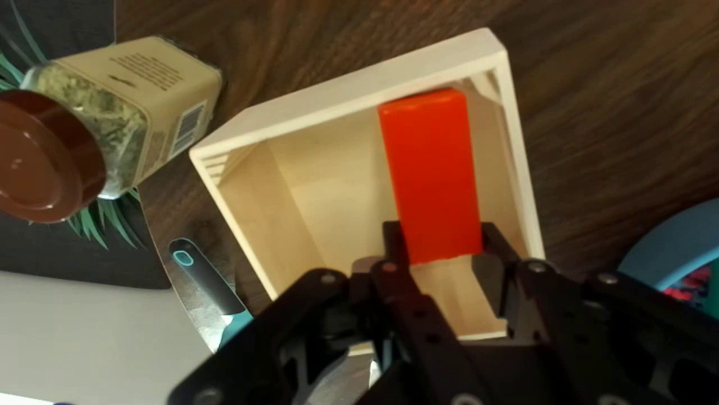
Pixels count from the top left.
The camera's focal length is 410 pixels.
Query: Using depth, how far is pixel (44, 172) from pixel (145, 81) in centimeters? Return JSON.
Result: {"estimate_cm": 5.5}
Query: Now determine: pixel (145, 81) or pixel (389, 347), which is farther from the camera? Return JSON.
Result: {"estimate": "pixel (145, 81)"}
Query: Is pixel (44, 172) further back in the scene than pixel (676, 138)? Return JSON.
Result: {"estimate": false}
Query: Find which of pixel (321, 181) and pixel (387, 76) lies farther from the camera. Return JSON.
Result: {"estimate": "pixel (321, 181)"}
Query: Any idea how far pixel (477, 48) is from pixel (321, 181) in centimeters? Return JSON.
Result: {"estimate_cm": 11.5}
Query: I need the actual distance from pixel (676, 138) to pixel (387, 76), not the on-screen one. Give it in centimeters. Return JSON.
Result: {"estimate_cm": 14.7}
